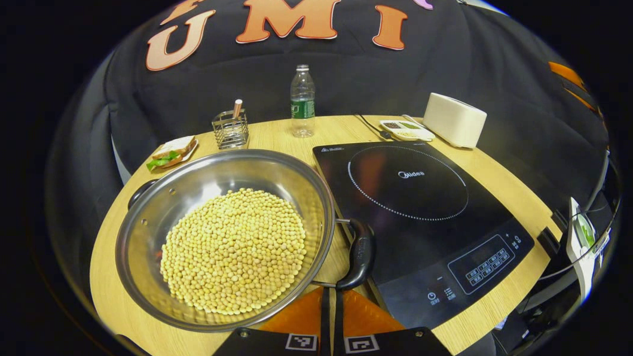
how far the spot at (209, 174) from the spot at (207, 221)
Use centimeters. Return JSON. -> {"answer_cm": 8.8}
What distance is the spot at (354, 331) from the camera at in centimeters? Return JSON. -> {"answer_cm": 6.3}
How much distance separates the camera from the spot at (314, 66) in centimeters? Return JSON. -> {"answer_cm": 58.8}
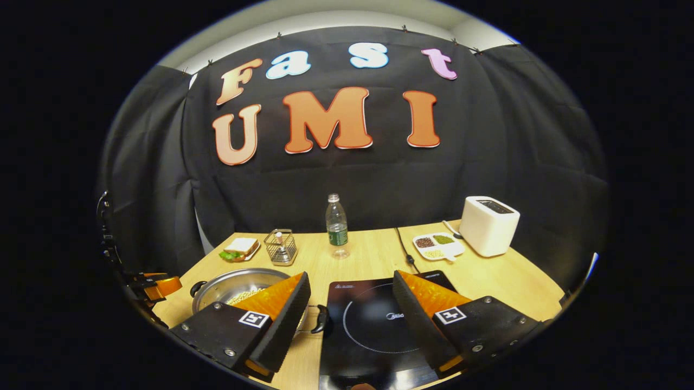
how far the spot at (419, 92) from the spot at (216, 270)
Use centimeters. Return JSON. -> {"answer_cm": 115.9}
What distance is the spot at (477, 167) from the camera at in centimeters? Return JSON. -> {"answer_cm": 68.6}
How much distance separates the camera from the spot at (425, 311) in centimeters? Return JSON. -> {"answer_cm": 7.4}
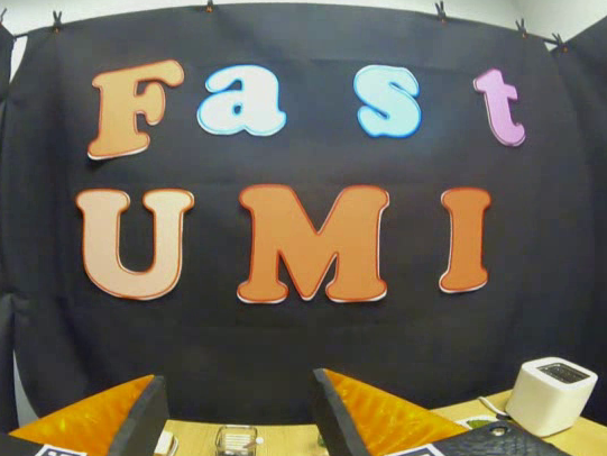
how far the spot at (476, 119) from the spot at (424, 288)
Use centimeters. Return JSON. -> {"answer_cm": 52.1}
What distance is the spot at (424, 288) from the camera at in centimeters? Return JSON. -> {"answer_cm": 85.6}
How much distance separates the camera from the spot at (442, 184) in centimeters? Return JSON. -> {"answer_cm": 85.7}
